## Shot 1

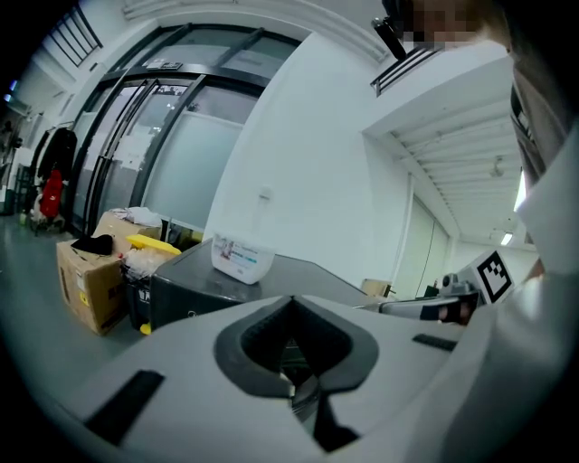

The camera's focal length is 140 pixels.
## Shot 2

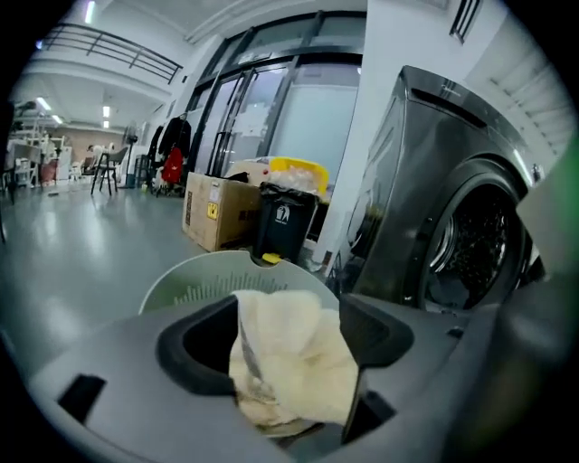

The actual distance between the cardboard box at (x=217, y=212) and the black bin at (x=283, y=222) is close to 39.3 centimetres.
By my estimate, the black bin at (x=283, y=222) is 83.8 centimetres from the camera.
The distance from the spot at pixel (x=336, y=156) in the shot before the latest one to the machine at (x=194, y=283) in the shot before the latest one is 146.5 centimetres.
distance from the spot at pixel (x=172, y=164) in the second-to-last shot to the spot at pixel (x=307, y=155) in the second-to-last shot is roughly 140.8 centimetres
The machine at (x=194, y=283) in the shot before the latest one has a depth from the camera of 20.6 centimetres.
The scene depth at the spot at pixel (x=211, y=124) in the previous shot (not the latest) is 117.6 centimetres.
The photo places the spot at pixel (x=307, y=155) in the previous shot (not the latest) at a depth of 114.9 centimetres.
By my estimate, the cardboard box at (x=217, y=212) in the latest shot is 71.4 centimetres from the camera.
